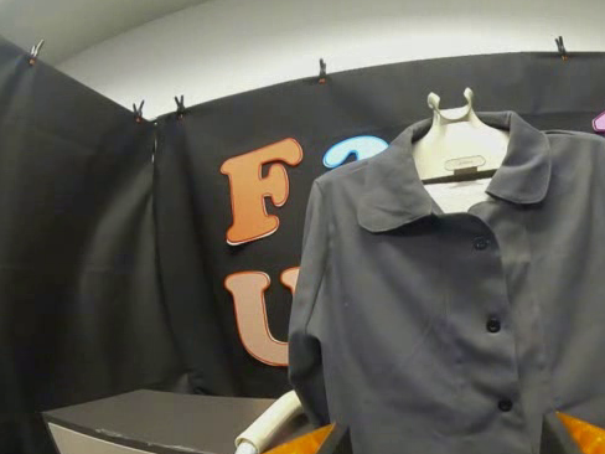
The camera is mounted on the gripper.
point 301,37 distance to camera (m): 1.89
nearest to cam (the form at pixel 459,145|point 472,299): point 472,299
point 246,346 depth (m): 1.27
camera depth of point 251,329 (m): 1.27
depth to point 200,361 (m): 1.32
point 548,11 camera depth (m): 1.57
